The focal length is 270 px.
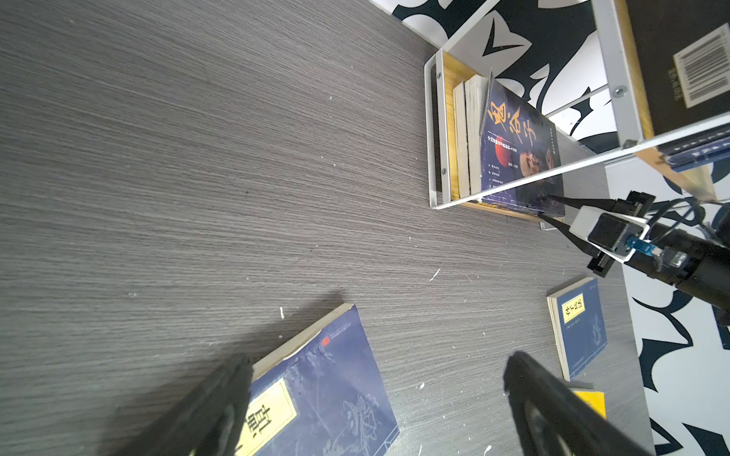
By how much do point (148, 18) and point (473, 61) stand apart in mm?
471

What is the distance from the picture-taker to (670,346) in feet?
2.05

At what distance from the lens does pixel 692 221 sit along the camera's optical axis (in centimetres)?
61.1

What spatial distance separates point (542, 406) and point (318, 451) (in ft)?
0.70

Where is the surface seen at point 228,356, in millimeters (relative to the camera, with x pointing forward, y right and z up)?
(216, -106, -94)

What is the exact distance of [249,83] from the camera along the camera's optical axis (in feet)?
0.83

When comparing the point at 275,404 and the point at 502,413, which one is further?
the point at 502,413

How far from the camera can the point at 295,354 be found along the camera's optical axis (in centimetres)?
22.0

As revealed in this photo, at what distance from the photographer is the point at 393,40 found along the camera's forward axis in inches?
14.09

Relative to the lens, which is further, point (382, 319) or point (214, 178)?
point (382, 319)

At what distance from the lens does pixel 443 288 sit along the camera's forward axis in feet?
1.11

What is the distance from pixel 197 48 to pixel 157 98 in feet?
0.19

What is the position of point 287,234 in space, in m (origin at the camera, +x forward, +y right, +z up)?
(0.251, -0.071, -0.005)

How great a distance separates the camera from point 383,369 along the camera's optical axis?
0.28 meters

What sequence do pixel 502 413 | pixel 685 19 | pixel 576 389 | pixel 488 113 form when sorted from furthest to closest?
1. pixel 576 389
2. pixel 502 413
3. pixel 488 113
4. pixel 685 19

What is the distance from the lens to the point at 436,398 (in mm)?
308

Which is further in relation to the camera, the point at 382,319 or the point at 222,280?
the point at 382,319

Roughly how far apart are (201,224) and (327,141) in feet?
0.46

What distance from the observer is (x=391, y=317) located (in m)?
0.29

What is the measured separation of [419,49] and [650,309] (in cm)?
84.0

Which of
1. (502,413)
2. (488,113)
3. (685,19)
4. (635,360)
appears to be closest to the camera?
(685,19)

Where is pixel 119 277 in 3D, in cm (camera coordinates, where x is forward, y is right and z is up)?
(19.0, -16.6, -3.1)

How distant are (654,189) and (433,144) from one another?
0.75m
